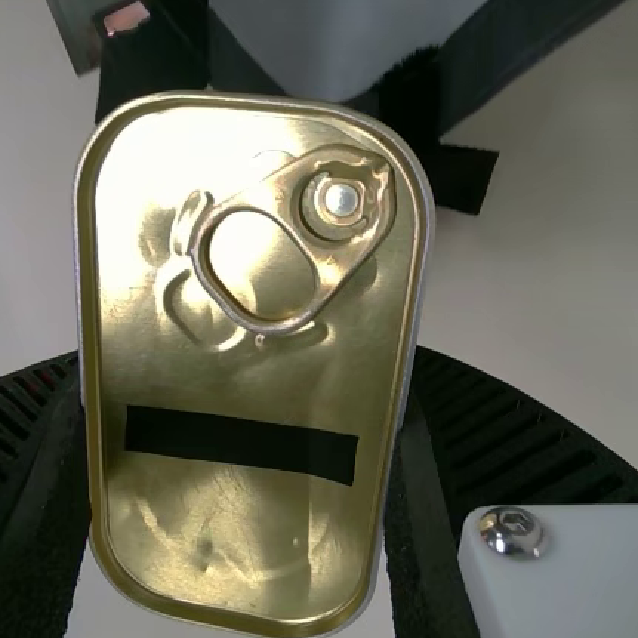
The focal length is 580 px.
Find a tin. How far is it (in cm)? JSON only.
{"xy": [256, 530], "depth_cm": 9.8}
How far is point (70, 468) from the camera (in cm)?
8.9
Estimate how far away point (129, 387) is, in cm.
9.6
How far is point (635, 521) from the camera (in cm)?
6.3
